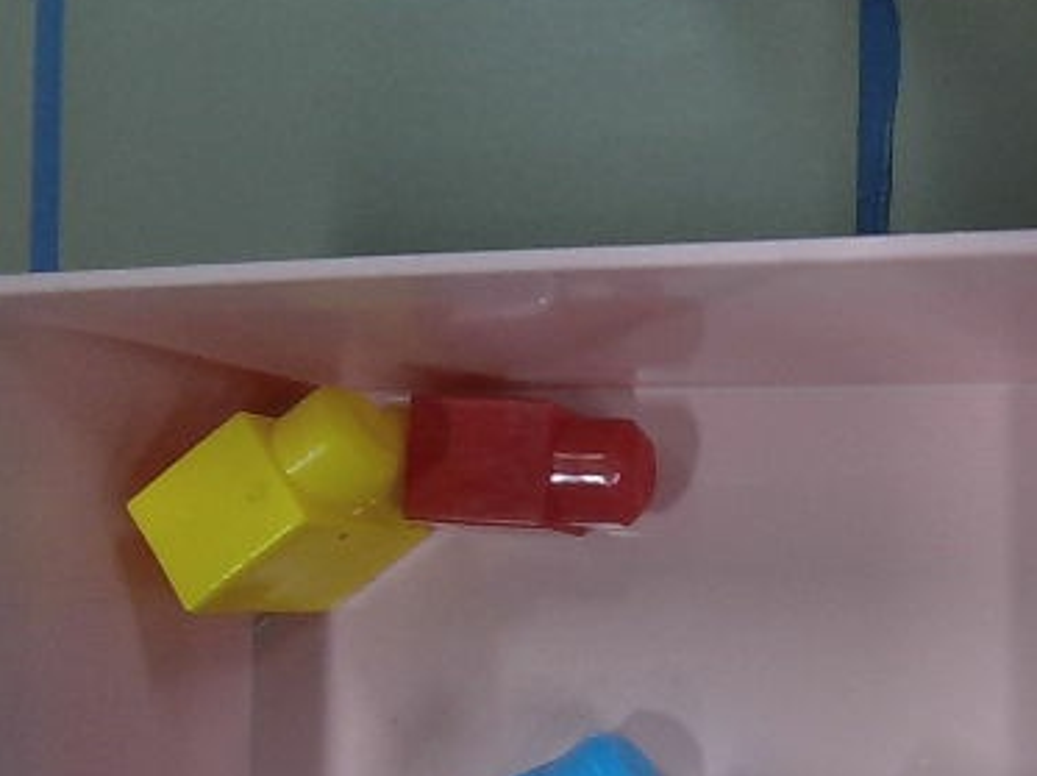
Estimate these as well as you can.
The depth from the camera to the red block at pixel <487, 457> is 30.9 cm.
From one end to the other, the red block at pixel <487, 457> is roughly 6.1 cm.
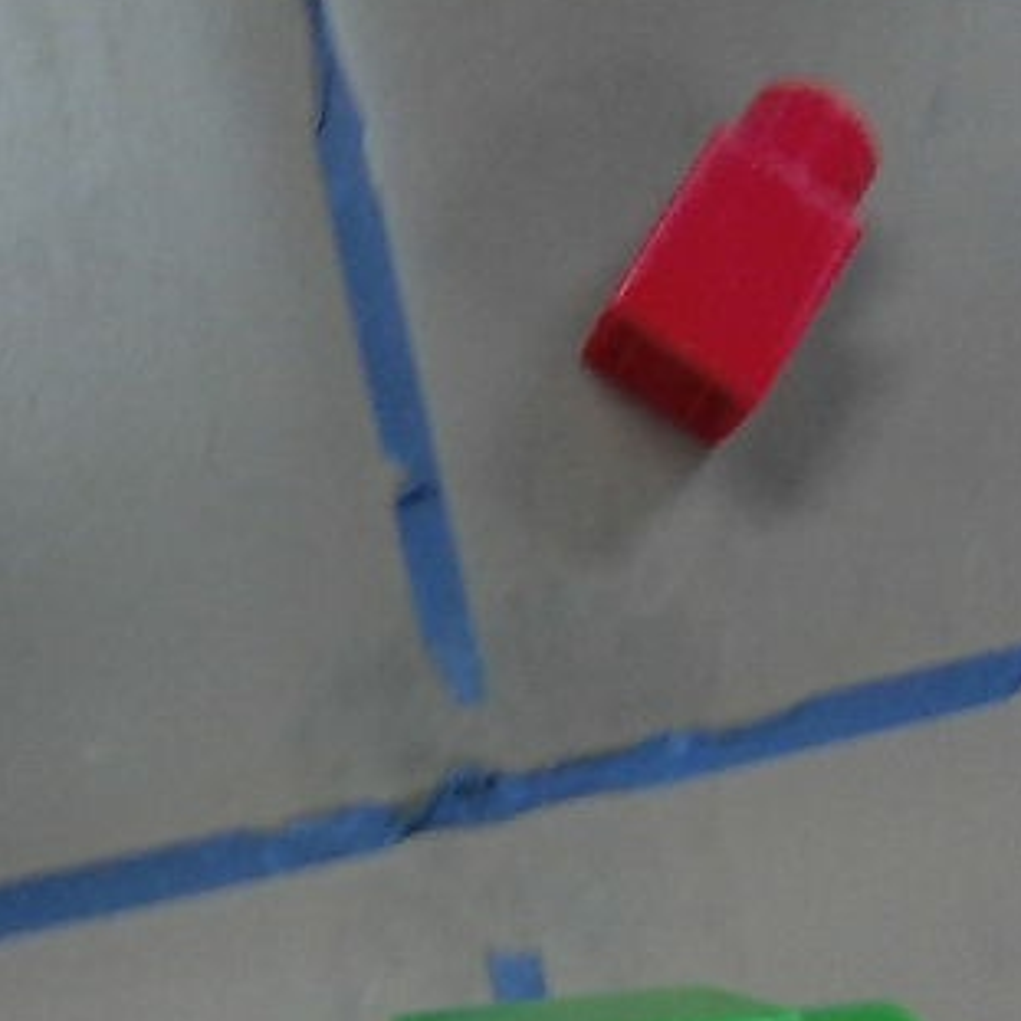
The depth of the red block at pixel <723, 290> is 25.9 cm.
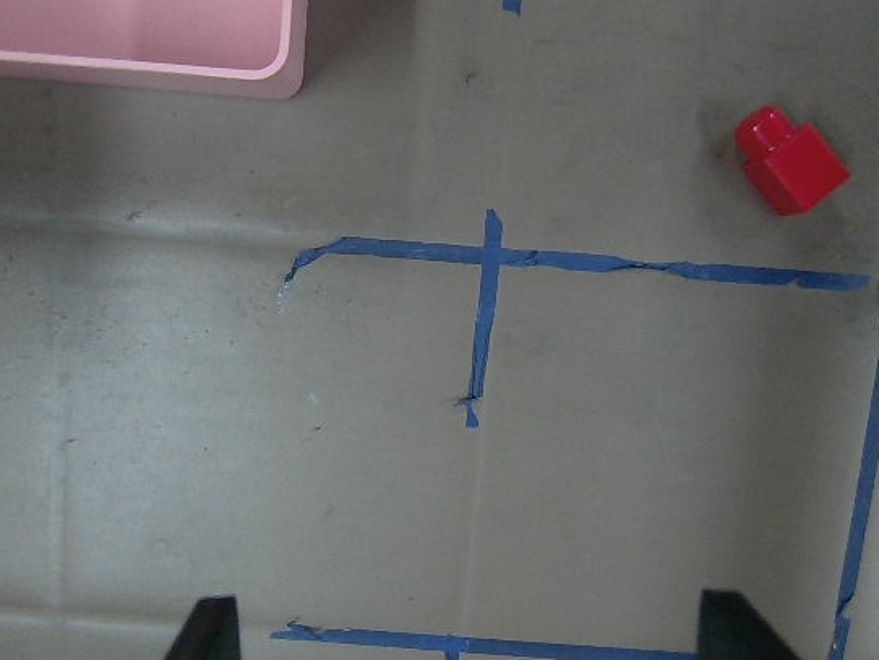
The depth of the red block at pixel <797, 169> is 40.0 cm.
